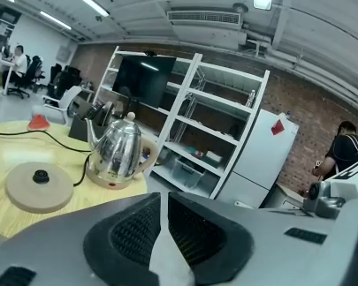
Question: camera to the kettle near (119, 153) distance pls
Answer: The kettle near (119, 153) sits about 34.5 cm away.

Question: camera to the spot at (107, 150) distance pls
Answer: The spot at (107, 150) sits about 33.3 cm away.

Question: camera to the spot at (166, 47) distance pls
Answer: The spot at (166, 47) sits about 262.4 cm away.

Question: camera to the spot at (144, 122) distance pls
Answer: The spot at (144, 122) sits about 278.4 cm away.

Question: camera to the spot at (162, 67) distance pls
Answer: The spot at (162, 67) sits about 161.3 cm away.

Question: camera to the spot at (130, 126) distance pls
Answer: The spot at (130, 126) sits about 37.1 cm away.

